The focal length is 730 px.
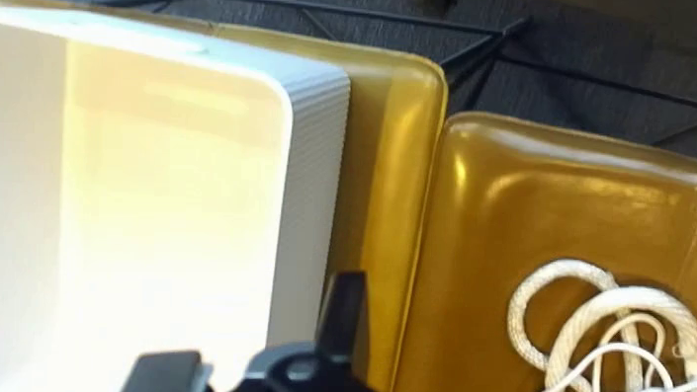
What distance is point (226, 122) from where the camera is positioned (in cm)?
65.0

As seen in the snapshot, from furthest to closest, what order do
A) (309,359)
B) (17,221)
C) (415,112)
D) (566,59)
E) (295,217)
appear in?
(566,59), (17,221), (415,112), (295,217), (309,359)

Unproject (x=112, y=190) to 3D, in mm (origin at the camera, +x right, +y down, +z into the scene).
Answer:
(-218, -5, 712)

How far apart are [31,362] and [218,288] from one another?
20.2 centimetres

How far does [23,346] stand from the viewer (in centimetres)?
73.4

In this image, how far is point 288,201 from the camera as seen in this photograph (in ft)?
1.63

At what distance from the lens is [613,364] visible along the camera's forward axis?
617 millimetres

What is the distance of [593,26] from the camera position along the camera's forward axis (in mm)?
1172

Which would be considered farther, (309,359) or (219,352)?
(219,352)

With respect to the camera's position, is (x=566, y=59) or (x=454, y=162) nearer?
(x=454, y=162)

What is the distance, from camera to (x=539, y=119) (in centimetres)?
124.7

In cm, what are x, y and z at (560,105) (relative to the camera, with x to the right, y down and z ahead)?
(36.7, -15.9, 123.0)

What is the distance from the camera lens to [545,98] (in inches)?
48.56

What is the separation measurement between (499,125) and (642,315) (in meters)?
0.20

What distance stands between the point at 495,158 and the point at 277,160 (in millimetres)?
188

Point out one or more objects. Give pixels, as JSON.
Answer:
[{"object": "rope", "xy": [631, 297]}]

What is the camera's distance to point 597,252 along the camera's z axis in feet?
1.95

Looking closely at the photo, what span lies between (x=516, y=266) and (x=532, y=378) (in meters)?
0.11
